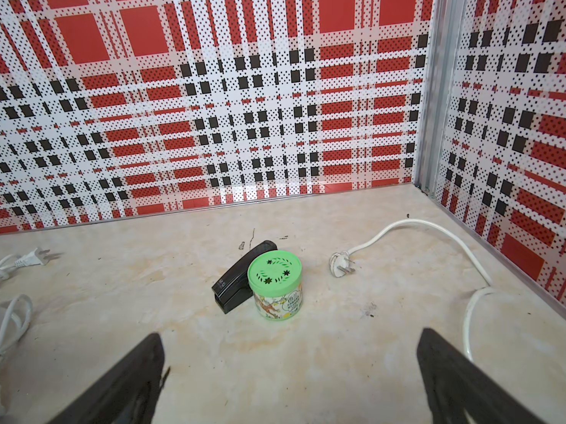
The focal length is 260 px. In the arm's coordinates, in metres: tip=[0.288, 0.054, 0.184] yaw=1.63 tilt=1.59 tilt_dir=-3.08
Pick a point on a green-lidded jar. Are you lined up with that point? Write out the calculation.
Green-lidded jar: at (273, 271)
Where the gripper would land if lowered vertically: below the picture
Offset right in the picture ~ -0.028 m
Offset up in the picture ~ 0.189 m
Picture right, in the arm's axes = (cos(yaw), sin(yaw)) = (cos(1.63), sin(1.63)) = (-0.059, 0.998)
Picture up, in the arm's axes = (-sin(yaw), cos(yaw)) = (-0.998, -0.059)
Move = offset right * picture right + offset up * picture up = -0.028 * (-0.059, 0.998) + 0.189 * (-0.998, -0.059) = (-0.187, -0.039) m
New position = tip + move = (0.288, 0.054) + (-0.187, -0.039) = (0.101, 0.015) m
Length of the move = sqrt((-0.187)**2 + (-0.039)**2) = 0.191 m
Lined up (within 0.02 m)? 0.191 >= 0.02, so no
